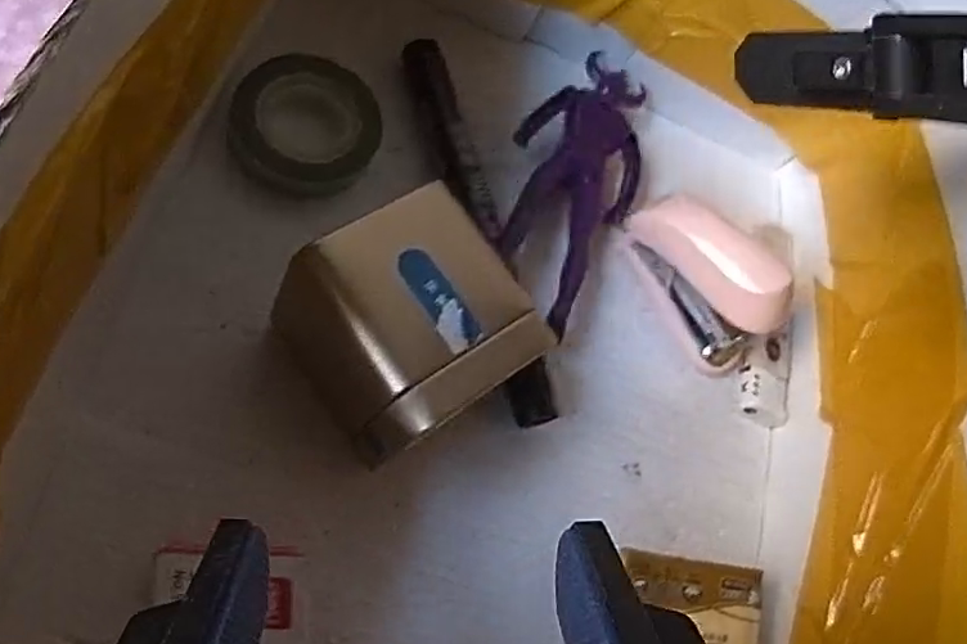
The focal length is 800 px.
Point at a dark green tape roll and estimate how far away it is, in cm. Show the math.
Location: (304, 118)
Edge pixels: (238, 86), (369, 164)
Span in pixels = √((369 - 238)² + (164 - 86)²) = 152 px
Real span ≈ 4.7 cm
Distance = focal length · real span / span in pixels = 800 · 4.7 / 152 = 24.7 cm
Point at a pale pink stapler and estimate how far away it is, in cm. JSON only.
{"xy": [719, 287], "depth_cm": 23.3}
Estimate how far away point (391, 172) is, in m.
0.250
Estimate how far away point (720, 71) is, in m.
0.269
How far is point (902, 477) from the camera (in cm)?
19.4
